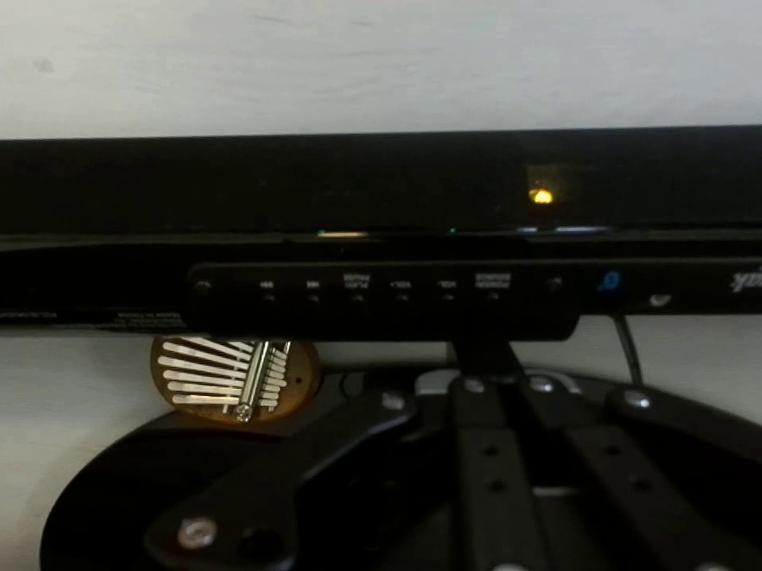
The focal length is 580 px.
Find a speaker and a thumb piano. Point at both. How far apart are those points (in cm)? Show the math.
Speaker: pixel (98, 189), depth ≈ 18.8 cm
Thumb piano: pixel (235, 381), depth ≈ 23.5 cm
Difference in the image plane ≈ 7.7 cm
Depth difference = 23.5 - 18.8 = 4.7 cm
Straight-line distance = sqrt(difference in the image plane^2 + depth difference^2) = sqrt(7.7^2 + 4.7^2) = 9.0 cm
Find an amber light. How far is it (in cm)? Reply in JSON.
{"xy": [542, 197], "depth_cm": 17.3}
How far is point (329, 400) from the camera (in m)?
0.26
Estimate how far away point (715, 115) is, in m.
0.24
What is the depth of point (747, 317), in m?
0.25
